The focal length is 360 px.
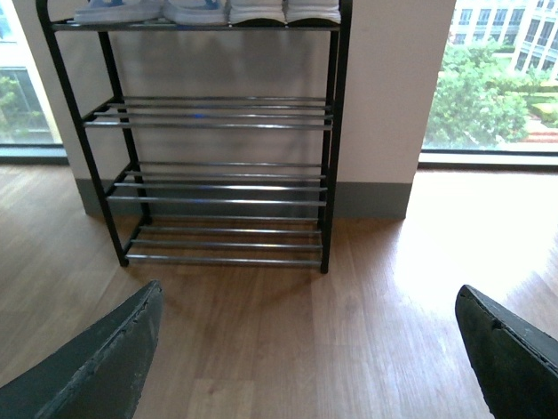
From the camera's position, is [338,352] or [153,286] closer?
[153,286]

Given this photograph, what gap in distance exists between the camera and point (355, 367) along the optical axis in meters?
0.632

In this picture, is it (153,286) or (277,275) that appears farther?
(277,275)

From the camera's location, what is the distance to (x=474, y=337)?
0.290 feet

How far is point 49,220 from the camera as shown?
3.411ft

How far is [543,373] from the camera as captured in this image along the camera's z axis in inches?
2.71

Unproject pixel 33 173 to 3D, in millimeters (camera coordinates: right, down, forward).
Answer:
(-899, -130, 1291)

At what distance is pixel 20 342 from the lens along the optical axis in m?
0.670

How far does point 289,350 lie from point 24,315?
1.815ft

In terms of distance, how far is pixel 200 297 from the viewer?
2.544ft

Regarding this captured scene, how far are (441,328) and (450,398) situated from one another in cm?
14.7

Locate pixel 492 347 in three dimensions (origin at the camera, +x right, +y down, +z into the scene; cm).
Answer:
(5.1, 3.3, 8.2)

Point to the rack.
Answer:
(219, 179)

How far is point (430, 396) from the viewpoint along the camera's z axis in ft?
1.923

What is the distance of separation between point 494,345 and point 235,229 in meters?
0.893

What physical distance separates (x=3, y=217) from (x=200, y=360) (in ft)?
2.711

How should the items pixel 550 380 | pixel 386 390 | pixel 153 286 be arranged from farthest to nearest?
pixel 386 390 → pixel 153 286 → pixel 550 380

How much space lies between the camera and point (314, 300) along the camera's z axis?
76.7 cm
